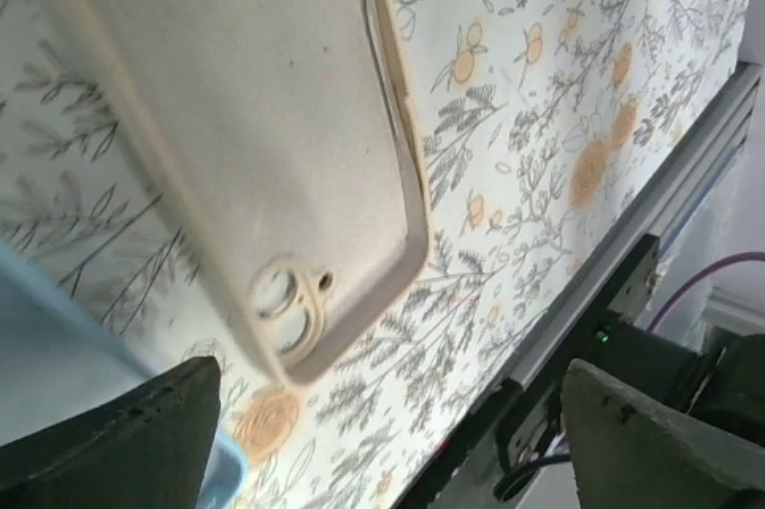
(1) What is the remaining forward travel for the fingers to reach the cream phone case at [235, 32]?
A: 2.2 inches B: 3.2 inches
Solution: A
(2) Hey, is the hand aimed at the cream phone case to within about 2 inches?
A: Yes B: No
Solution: B
